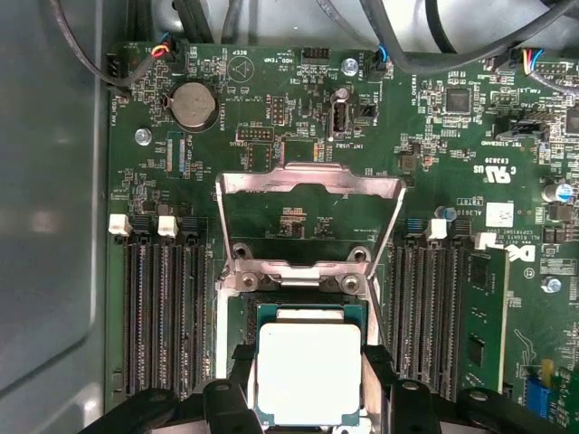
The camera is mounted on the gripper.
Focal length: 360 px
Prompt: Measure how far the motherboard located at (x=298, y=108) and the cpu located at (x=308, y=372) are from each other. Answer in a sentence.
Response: The motherboard located at (x=298, y=108) and the cpu located at (x=308, y=372) are 11.6cm apart.

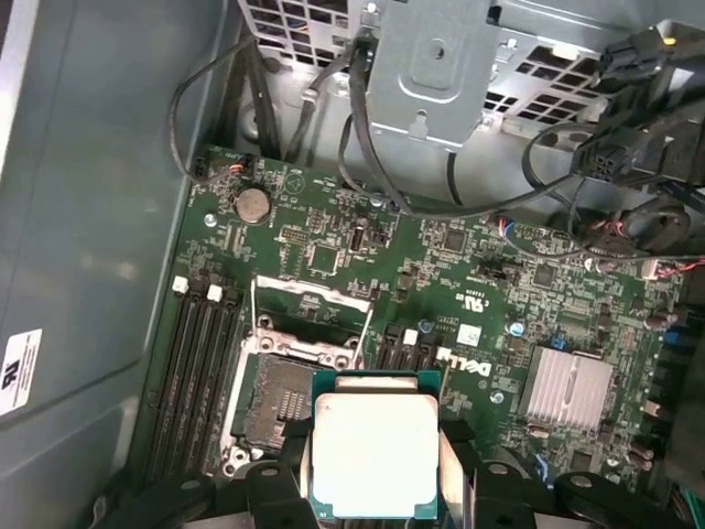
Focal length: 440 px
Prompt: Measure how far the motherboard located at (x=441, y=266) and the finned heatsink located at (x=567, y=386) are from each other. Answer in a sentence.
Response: The motherboard located at (x=441, y=266) and the finned heatsink located at (x=567, y=386) are 10.4cm apart.

